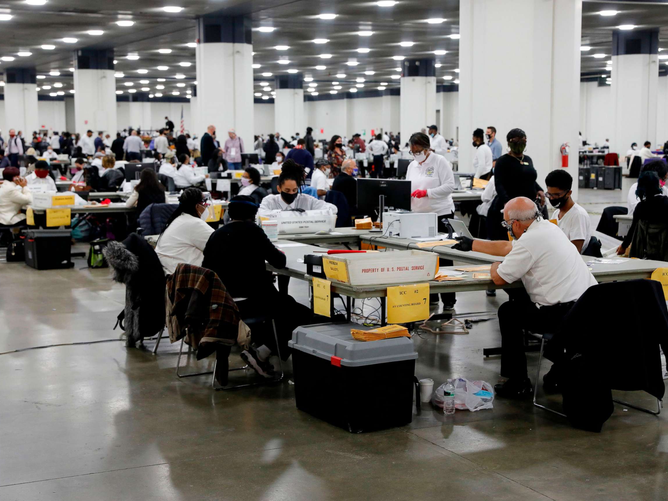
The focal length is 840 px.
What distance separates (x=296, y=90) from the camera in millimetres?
33174

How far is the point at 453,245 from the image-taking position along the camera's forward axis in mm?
5489

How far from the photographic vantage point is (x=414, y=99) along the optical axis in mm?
24839

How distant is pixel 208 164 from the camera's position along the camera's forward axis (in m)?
14.6

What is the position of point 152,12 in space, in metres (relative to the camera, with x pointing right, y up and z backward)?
(-3.43, 4.50, -15.83)

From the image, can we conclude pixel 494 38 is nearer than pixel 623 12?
Yes

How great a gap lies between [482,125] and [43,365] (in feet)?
24.1

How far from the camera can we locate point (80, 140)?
2262 centimetres

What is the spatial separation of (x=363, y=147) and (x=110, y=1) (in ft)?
38.1

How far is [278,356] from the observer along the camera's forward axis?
5001 millimetres

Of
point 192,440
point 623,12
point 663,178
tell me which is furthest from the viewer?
point 623,12

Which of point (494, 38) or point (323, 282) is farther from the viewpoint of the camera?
point (494, 38)

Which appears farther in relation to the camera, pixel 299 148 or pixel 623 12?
pixel 623 12

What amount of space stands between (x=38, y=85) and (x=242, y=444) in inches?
1473

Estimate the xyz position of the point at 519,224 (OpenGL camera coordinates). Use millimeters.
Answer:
(965, 135, -4374)

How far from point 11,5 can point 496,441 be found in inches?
554

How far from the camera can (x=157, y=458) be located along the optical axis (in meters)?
3.62

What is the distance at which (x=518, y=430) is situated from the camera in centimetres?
400

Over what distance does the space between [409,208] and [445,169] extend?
971mm

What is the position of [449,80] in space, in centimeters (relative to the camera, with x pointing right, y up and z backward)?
(500, 739, -3646)

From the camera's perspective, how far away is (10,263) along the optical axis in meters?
9.82

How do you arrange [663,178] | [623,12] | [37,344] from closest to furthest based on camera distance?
1. [37,344]
2. [663,178]
3. [623,12]

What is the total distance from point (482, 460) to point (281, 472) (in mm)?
865
